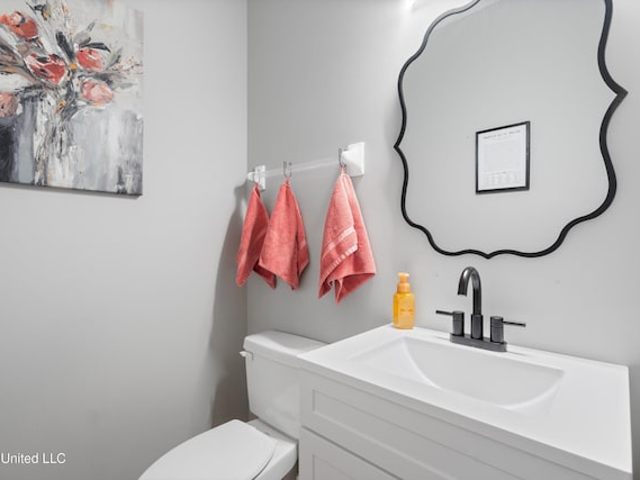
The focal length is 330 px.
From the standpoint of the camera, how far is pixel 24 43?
113 cm

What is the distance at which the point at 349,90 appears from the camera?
4.29 feet

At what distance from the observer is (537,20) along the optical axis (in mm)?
870

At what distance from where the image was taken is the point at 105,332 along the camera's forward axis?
131cm

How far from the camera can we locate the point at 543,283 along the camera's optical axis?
867mm

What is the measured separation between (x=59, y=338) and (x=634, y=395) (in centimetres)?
173

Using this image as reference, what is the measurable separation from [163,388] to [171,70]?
139 centimetres

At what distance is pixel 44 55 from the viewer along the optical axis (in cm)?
117

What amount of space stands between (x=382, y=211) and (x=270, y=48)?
3.41 feet

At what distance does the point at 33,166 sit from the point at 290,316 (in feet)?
3.61

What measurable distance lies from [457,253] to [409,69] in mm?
645

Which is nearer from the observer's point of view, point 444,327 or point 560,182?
point 560,182

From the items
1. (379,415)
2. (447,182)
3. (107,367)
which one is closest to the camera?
(379,415)

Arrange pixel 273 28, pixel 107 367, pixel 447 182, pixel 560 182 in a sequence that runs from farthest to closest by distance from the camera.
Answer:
1. pixel 273 28
2. pixel 107 367
3. pixel 447 182
4. pixel 560 182

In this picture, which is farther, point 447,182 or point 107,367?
point 107,367

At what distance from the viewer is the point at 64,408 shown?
1220 mm

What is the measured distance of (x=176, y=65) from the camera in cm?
149

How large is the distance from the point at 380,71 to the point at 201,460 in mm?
1456

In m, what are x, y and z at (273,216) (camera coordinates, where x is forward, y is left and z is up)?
(1.42, 0.19, 0.10)

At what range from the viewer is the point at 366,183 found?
4.14 ft

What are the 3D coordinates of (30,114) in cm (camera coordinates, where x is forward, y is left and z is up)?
(114, 97, 42)

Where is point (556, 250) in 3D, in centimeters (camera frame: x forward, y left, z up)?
(85, -61, -3)

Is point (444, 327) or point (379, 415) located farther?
point (444, 327)
